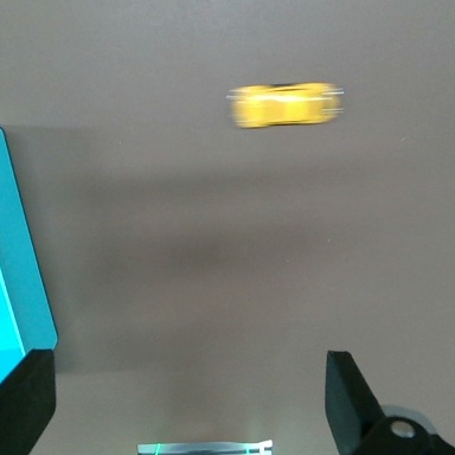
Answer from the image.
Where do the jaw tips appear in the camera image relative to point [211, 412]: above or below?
above

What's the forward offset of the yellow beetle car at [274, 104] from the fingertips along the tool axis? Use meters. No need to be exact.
0.39

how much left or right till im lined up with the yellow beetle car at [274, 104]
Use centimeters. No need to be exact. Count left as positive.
-7

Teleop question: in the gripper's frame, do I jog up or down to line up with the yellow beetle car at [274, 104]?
up

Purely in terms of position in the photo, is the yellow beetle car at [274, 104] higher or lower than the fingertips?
higher

